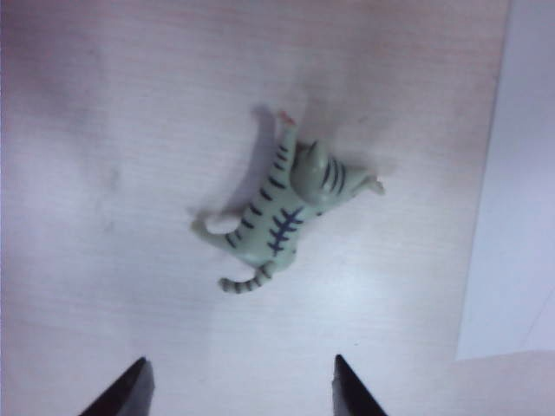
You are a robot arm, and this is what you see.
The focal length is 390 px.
Tell me the distance from the viewpoint to pixel (130, 200). In inches, please. -> 5.2
Tell me the distance from the viewpoint to pixel (447, 238). In inches, please. -> 5.8
Tell me the distance from the viewpoint to pixel (310, 158). In inches, please. -> 4.5
Tell me the distance from the viewpoint to pixel (387, 95). In inches, please. -> 4.6
Tell me the distance from the viewpoint to pixel (402, 52). In inches, please. -> 4.4
